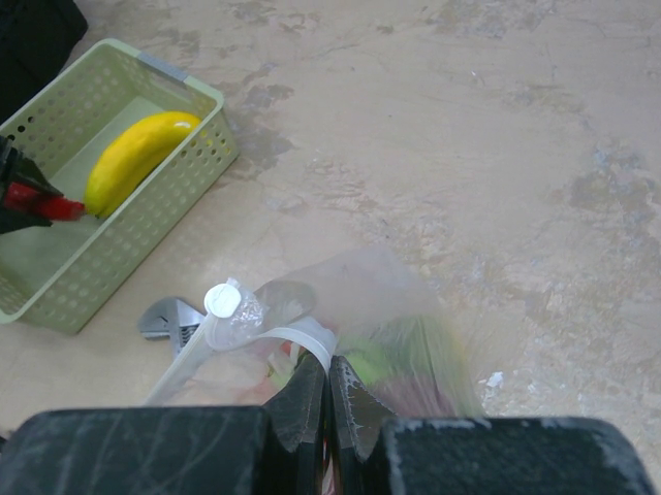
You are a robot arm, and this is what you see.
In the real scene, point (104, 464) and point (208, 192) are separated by 50.2 centimeters, point to point.
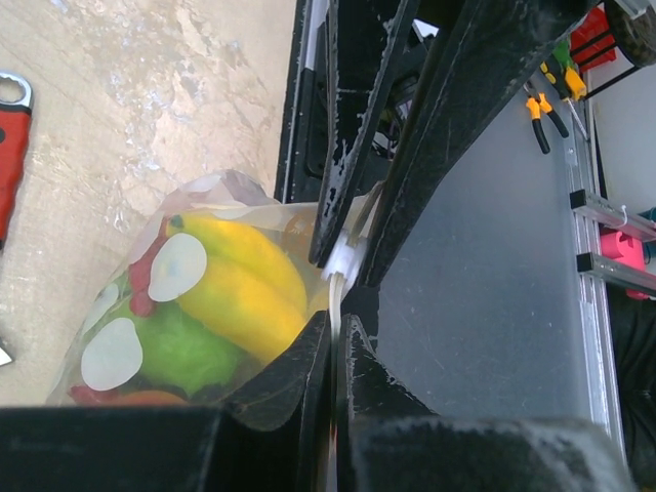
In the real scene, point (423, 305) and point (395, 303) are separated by 4.2 centimeters, point to point.
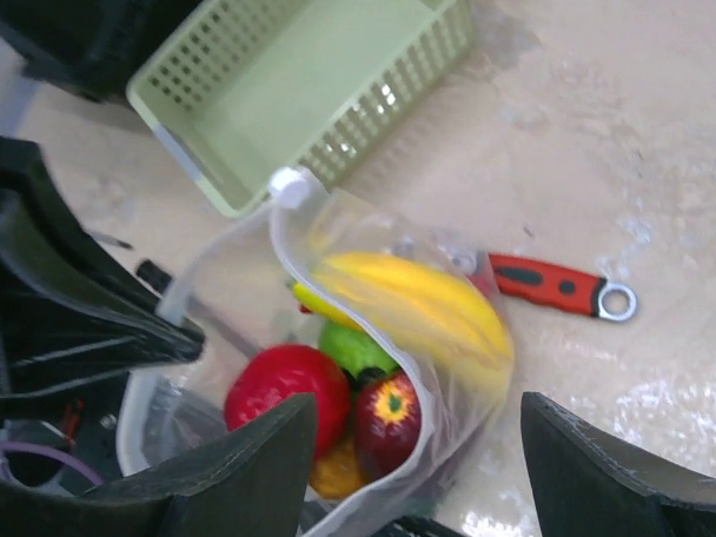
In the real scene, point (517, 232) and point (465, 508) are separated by 23.5 centimeters, point to point.
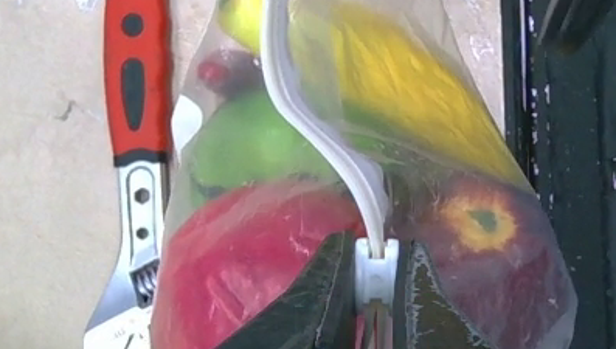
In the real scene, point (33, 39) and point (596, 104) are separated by 33.4 centimeters, point to point.
